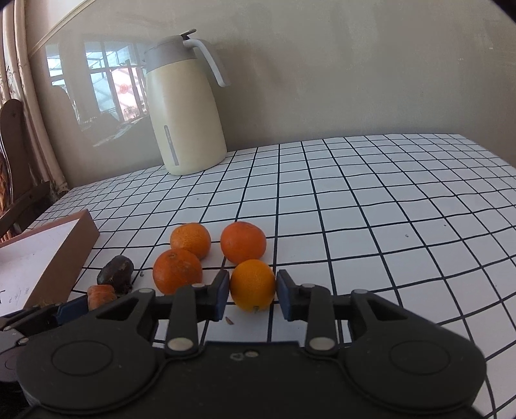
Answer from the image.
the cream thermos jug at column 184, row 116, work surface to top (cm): 25.0
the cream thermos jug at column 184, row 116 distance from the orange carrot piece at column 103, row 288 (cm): 32.3
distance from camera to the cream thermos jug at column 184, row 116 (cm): 38.7
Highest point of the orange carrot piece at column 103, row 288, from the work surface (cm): 3.1
